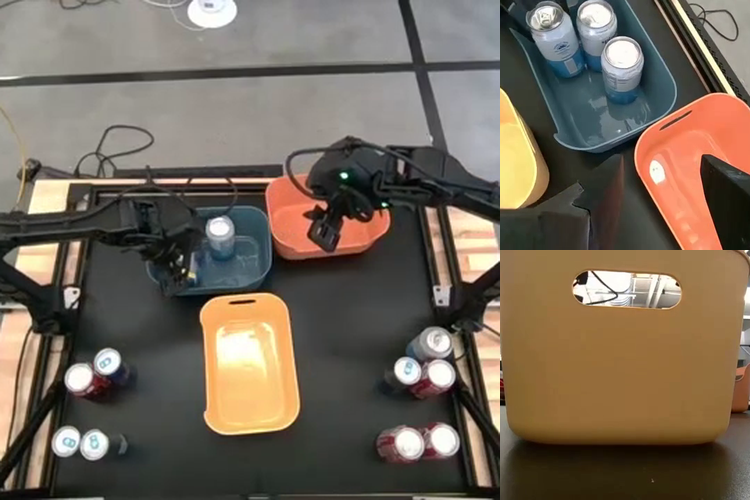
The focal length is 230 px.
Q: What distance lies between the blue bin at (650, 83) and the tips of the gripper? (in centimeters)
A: 30.4
